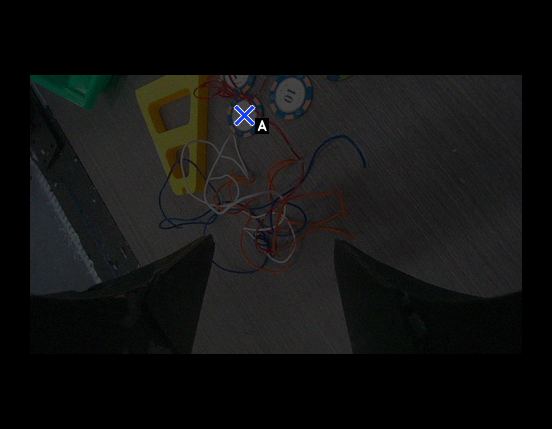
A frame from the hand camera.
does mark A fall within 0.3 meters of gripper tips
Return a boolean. true
